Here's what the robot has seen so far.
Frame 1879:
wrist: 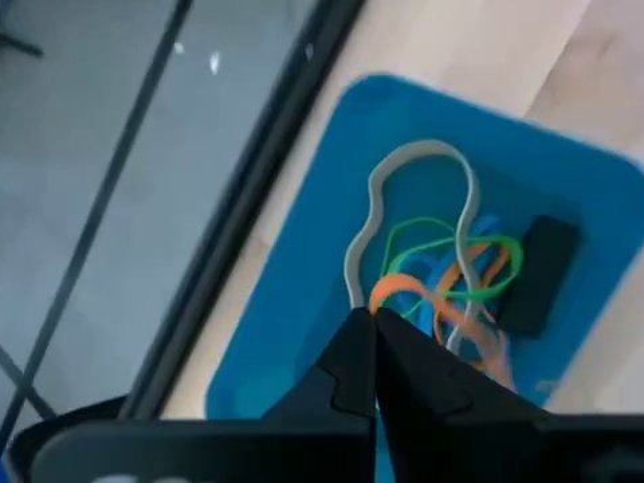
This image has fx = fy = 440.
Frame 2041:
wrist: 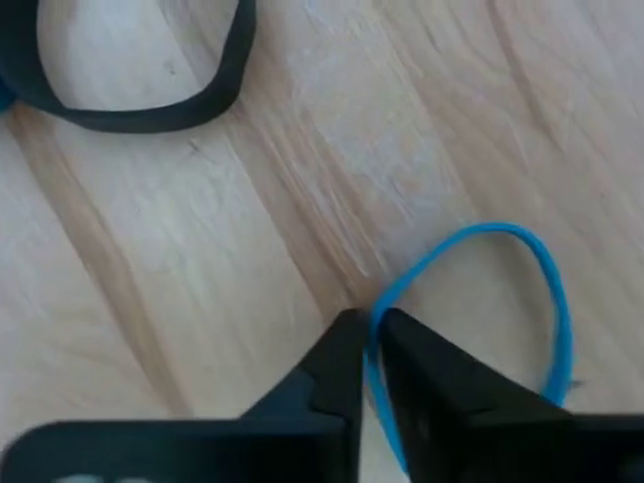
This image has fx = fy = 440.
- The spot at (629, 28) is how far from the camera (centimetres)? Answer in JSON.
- {"answer_cm": 10.9}
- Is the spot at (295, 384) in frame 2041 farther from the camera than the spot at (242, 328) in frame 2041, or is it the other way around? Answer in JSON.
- {"answer": "spot at (242, 328) in frame 2041"}
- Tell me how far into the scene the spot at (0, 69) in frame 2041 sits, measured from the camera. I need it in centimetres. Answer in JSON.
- {"answer_cm": 9.6}
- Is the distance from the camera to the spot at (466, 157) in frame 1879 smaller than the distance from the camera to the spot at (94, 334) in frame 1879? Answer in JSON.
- {"answer": true}
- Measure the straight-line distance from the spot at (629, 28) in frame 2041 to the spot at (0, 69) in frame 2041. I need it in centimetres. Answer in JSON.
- {"answer_cm": 15.1}
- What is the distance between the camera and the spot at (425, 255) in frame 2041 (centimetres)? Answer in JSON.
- {"answer_cm": 11.2}
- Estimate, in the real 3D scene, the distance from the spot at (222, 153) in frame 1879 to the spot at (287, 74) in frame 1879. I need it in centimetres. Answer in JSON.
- {"answer_cm": 113.3}
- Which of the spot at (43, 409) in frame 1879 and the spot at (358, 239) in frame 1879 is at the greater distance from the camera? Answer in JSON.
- {"answer": "spot at (43, 409) in frame 1879"}
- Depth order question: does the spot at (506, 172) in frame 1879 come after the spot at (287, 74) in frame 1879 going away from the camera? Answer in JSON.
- {"answer": false}
